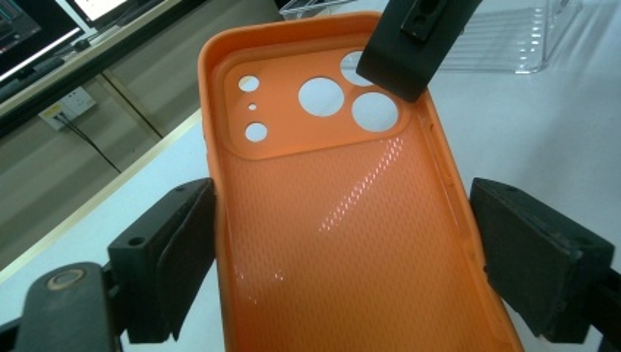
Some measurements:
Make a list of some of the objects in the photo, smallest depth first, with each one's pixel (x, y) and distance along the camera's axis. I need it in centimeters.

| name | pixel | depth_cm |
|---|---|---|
| clear plastic tray | [517, 37] | 25.7 |
| white power outlet | [78, 101] | 119.3 |

